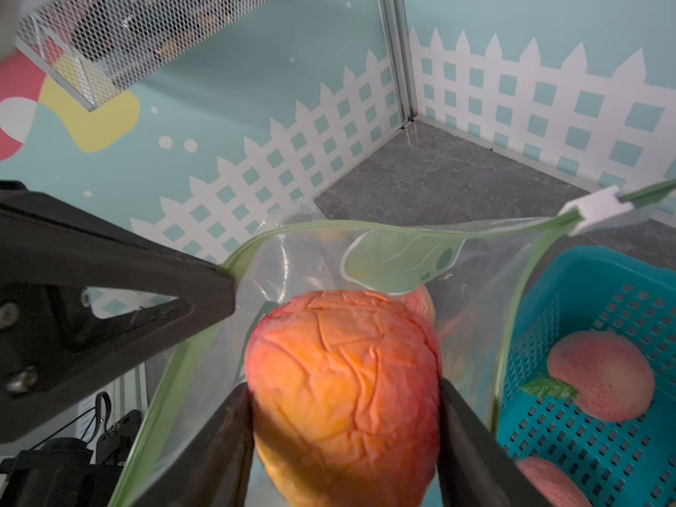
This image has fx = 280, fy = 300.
- Would swinging the camera left bring the green leaf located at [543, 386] closer to the middle of the image?
- no
- With x increasing toward the image's left edge, which of the green leaf or the peach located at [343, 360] has the smaller x?
- the green leaf
- If the peach and the green leaf were towed in a line straight toward the camera, would the peach be in front?
- yes
